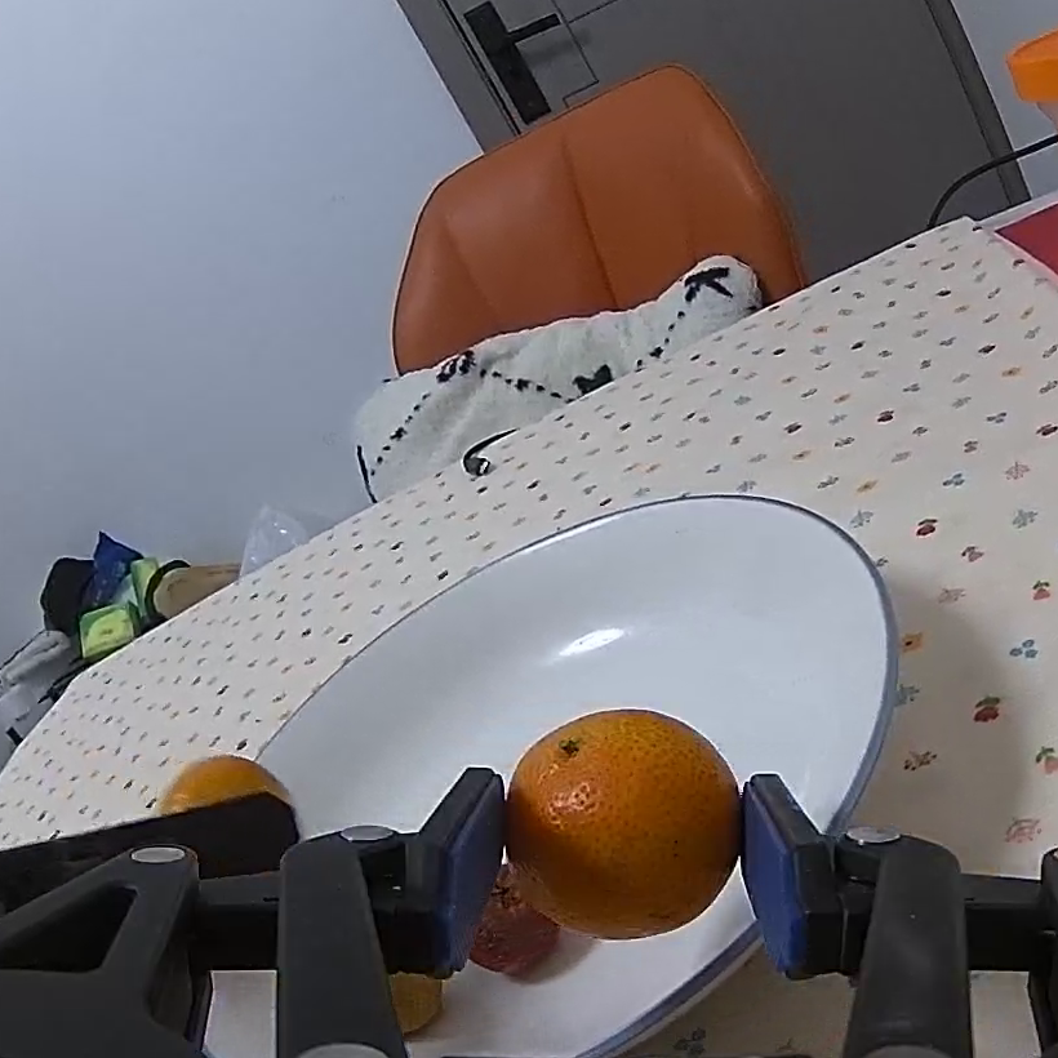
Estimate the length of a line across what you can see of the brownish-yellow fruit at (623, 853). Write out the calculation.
Real size: about 3.3 cm
Edge pixels: (623, 710), (623, 937)
Size in pixels = 937 - 710 = 227 px
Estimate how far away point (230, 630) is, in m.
0.54
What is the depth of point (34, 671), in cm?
183.6
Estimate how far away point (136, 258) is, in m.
1.64
